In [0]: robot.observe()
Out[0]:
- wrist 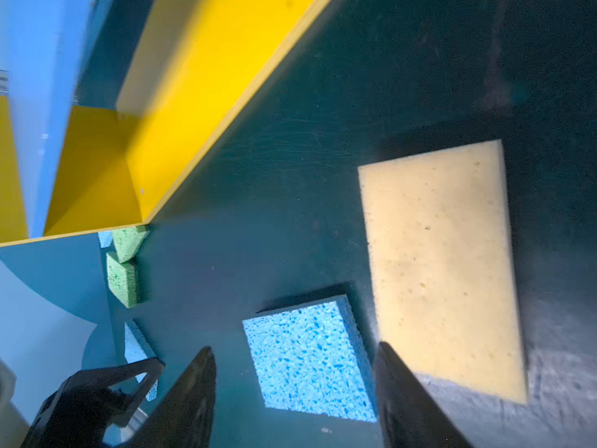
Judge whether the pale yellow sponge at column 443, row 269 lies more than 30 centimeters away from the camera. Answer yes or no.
No.

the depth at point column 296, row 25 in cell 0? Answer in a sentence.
The z-distance from the camera to point column 296, row 25 in cell 0 is 20 centimeters.

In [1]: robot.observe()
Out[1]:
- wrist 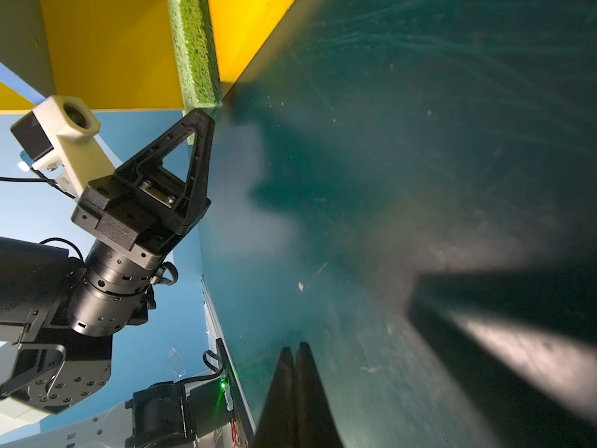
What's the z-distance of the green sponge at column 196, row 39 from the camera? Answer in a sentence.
Looking through the camera, the green sponge at column 196, row 39 is about 19 centimeters away.

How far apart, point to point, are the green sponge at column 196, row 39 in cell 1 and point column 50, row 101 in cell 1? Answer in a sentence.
The real-world distance between the green sponge at column 196, row 39 in cell 1 and point column 50, row 101 in cell 1 is approximately 11 centimeters.

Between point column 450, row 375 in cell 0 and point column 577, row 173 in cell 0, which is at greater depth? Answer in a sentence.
Comparing point column 577, row 173 in cell 0 and point column 450, row 375 in cell 0, the more distant object is point column 450, row 375 in cell 0.

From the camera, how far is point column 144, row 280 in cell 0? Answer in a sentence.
From where the picture was taken, point column 144, row 280 in cell 0 is about 49 centimeters away.

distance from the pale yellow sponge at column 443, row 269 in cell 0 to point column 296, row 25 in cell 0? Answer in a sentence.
The distance of the pale yellow sponge at column 443, row 269 in cell 0 from point column 296, row 25 in cell 0 is about 19 centimeters.

